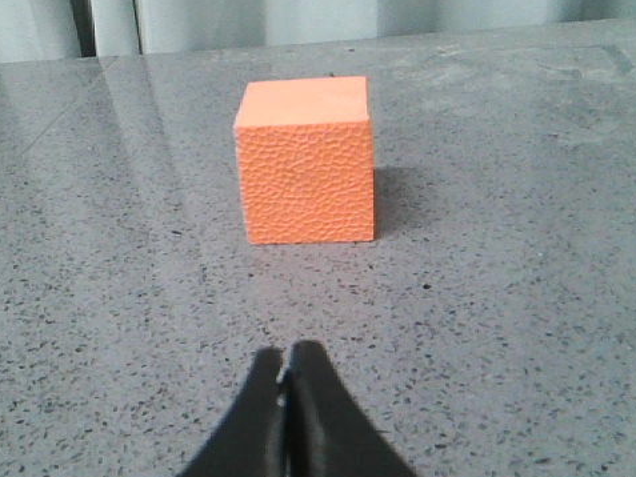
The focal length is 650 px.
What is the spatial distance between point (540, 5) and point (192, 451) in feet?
1.83

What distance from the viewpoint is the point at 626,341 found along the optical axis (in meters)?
0.24

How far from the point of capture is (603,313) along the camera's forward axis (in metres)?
0.25

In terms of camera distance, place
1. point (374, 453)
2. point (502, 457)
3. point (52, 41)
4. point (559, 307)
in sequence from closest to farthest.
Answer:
point (374, 453)
point (502, 457)
point (559, 307)
point (52, 41)

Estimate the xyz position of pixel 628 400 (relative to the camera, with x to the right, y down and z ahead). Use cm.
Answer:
(9.6, 5.0, 21.3)

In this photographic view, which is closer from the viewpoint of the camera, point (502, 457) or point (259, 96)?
point (502, 457)

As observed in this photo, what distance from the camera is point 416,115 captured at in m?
0.44

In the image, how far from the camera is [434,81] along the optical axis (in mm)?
501

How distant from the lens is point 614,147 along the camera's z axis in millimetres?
377

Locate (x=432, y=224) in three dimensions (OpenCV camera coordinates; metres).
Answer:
(0.054, -0.007, 0.314)

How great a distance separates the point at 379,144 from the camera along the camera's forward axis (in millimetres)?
403

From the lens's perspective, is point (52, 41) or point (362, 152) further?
point (52, 41)

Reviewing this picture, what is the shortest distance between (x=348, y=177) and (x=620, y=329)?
11.9cm

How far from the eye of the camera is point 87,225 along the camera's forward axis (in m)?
0.33

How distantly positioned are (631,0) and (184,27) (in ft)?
1.39

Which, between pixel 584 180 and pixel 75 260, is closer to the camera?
pixel 75 260

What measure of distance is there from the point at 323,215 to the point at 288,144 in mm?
38

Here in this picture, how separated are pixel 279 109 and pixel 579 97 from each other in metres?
0.25

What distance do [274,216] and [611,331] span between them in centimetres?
14.2

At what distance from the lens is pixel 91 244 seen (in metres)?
0.32

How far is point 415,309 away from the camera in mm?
258

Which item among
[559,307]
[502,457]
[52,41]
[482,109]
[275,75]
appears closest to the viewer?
[502,457]

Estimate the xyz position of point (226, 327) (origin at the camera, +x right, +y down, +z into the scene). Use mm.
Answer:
(-36, 34, 254)
